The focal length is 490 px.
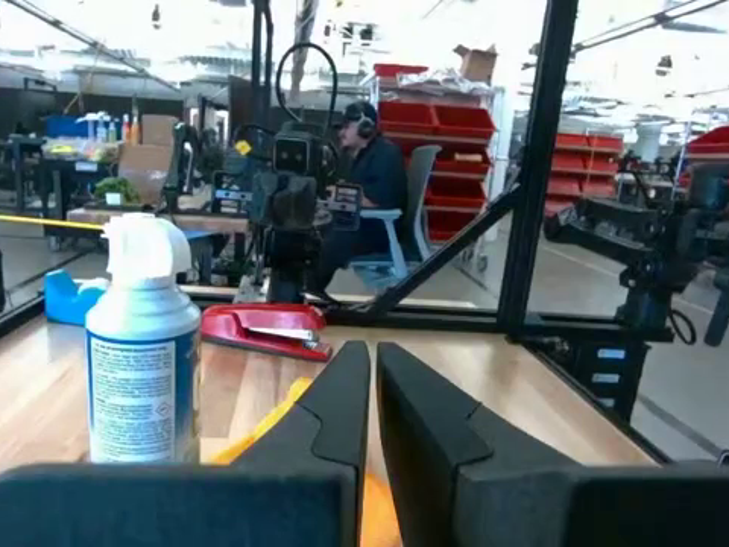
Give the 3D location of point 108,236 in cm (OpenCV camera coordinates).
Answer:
(-15.1, -2.2, 28.0)

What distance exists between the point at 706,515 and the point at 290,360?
24.53 inches

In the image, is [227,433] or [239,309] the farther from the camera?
[239,309]

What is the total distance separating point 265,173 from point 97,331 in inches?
13.60

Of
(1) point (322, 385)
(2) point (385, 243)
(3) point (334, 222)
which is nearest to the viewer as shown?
(1) point (322, 385)

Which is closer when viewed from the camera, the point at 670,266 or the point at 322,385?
the point at 322,385

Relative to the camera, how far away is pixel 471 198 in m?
3.186

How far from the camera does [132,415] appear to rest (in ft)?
0.895

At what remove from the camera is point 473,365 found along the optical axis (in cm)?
69.0

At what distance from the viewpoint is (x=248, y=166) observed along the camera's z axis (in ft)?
2.110

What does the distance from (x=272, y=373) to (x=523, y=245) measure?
1.429 ft

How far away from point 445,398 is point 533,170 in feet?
2.427

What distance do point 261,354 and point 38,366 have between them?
26.7cm

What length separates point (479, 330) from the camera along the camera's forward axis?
82.6 centimetres

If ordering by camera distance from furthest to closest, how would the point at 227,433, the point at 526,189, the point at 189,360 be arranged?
1. the point at 526,189
2. the point at 227,433
3. the point at 189,360

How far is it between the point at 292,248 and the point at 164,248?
45.7cm

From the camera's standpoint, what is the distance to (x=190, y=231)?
2397 mm

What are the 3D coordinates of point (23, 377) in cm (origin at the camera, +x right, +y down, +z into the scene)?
(-38.1, 11.6, 51.9)

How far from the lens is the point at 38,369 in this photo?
0.543 m

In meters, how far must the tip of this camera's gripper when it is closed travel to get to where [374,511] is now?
0.317

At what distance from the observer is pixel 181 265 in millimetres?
282

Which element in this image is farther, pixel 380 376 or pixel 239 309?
pixel 239 309

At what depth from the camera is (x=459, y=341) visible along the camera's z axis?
2.566ft

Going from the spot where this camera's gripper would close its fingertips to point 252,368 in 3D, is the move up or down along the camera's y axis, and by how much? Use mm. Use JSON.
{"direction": "down", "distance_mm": 99}

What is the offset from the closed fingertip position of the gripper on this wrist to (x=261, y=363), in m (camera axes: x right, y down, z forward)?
(-0.135, 0.097, 0.516)

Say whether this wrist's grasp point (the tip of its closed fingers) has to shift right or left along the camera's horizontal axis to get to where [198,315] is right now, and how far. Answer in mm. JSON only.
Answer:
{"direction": "left", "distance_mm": 107}

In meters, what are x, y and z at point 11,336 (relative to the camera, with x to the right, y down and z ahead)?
(-0.476, 0.085, 0.625)
